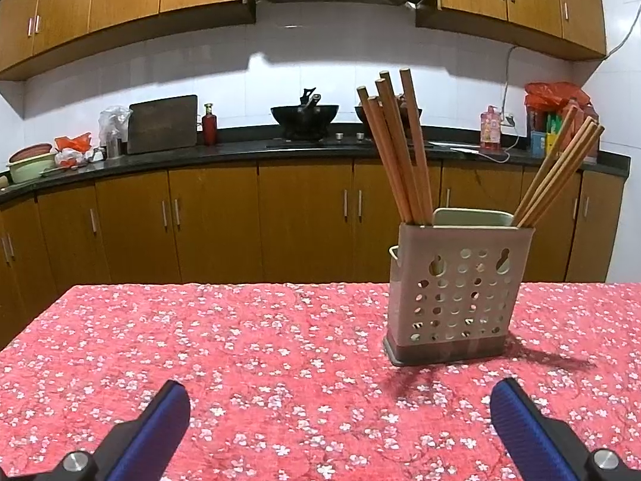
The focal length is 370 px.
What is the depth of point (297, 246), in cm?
153.1
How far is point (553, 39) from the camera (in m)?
1.453
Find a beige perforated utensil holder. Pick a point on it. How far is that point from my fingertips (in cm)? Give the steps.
Where the fingertips would meet: pixel (341, 378), depth ≈ 13.1 cm
Beige perforated utensil holder: pixel (456, 272), depth ≈ 32.0 cm
Forward = object depth − fingertip depth = 32.0 − 13.1 = 18.9 cm
Right of the fingertips ≈ 10.4 cm
Down from the fingertips ≈ -4.4 cm
Distance = √(forward² + right² + down²) = √(18.9² + 10.4² + (-4.4)²) = 22.0 cm
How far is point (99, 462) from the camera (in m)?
0.062
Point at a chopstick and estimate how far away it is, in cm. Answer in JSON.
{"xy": [417, 124], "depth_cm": 23.8}
